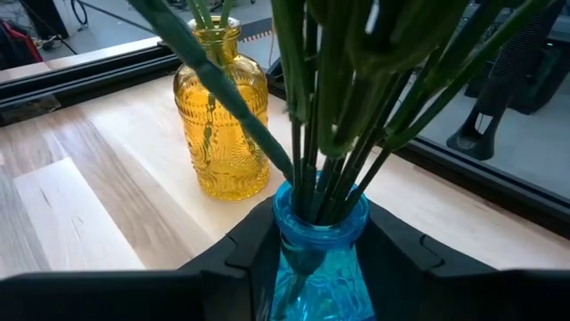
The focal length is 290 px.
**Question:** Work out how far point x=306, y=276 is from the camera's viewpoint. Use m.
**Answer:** approximately 0.099 metres

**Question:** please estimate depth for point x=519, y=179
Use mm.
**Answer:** approximately 237 millimetres

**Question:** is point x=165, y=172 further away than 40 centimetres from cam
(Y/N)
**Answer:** N

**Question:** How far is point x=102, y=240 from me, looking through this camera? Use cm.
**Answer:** approximately 20.2 centimetres

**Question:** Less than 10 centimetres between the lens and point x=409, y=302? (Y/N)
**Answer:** Y

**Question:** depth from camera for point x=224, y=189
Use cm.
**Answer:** approximately 22.7 centimetres

